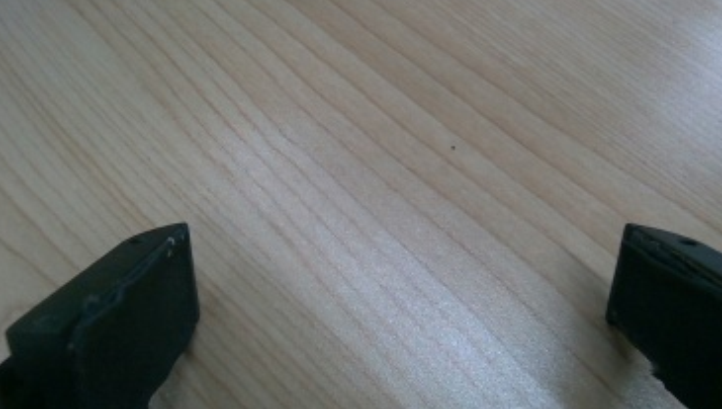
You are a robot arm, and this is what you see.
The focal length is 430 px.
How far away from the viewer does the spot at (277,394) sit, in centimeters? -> 9.0 centimeters.
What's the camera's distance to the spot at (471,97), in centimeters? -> 12.7 centimeters.
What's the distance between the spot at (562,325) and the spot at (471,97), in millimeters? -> 68 millimeters.
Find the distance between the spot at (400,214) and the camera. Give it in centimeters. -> 11.0 centimeters.
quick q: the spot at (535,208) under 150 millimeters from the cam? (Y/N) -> Y.
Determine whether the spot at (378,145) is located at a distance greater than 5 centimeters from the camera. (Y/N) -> Y.
